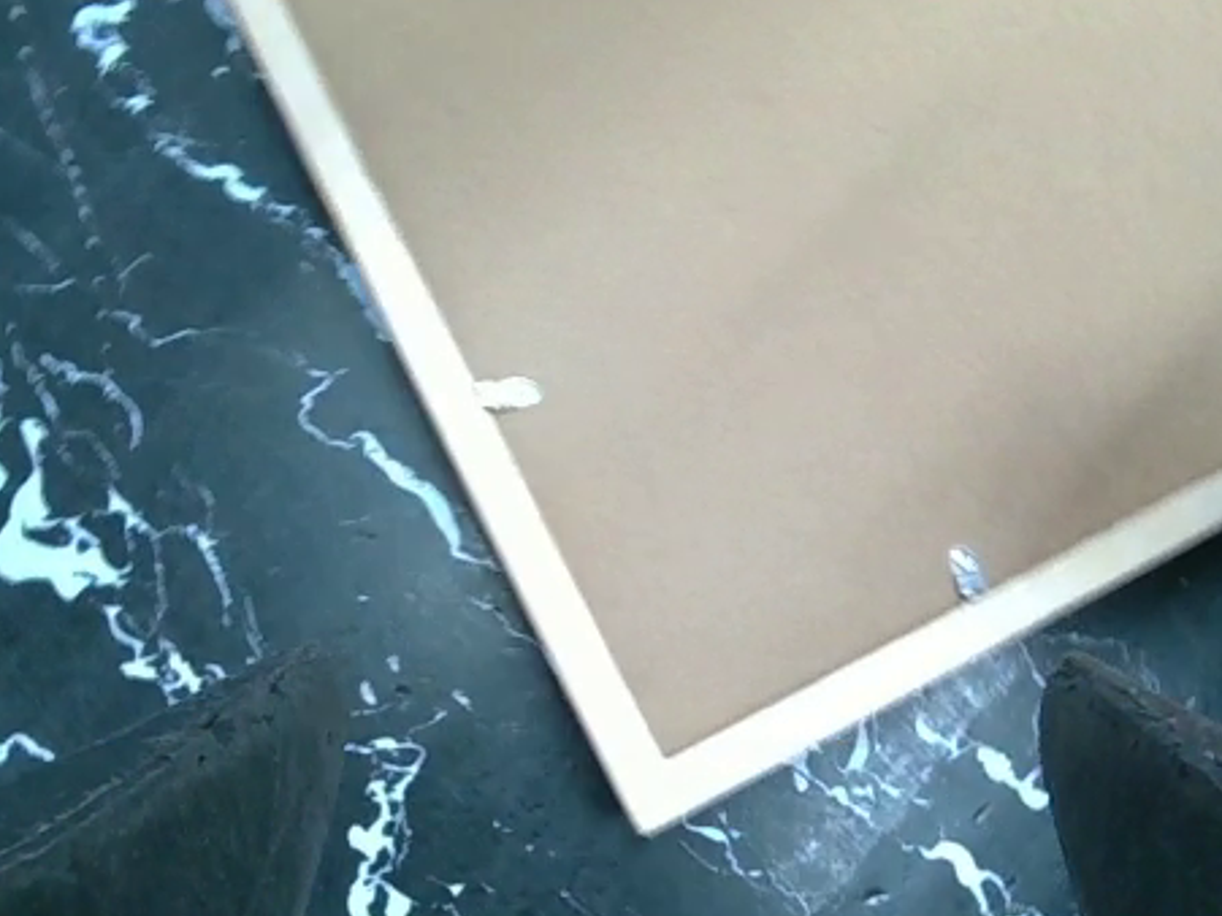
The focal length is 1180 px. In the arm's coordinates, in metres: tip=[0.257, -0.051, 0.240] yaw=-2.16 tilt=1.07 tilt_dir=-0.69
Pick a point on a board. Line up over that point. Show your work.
Board: at (881, 223)
Spot straight below the gripper: (576, 716)
Gap right in the image ~ 0.099 m
Gap up in the image ~ 0.167 m
Image right, in the arm's axes = (cos(yaw), sin(yaw)) = (cos(-2.16), sin(-2.16)) = (-0.556, -0.831)
Image up, in the arm's axes = (-sin(yaw), cos(yaw)) = (0.831, -0.556)
Move = gap right * image right + gap up * image up = 0.099 * (-0.556, -0.831) + 0.167 * (0.831, -0.556) = (0.084, -0.175) m
New position = tip + move = (0.257, -0.051) + (0.084, -0.175) = (0.341, -0.226) m
Length of the move = sqrt(0.084**2 + (-0.175)**2) = 0.194 m
Lined up before the move (within 0.02 m)? 0.194 >= 0.02, so no
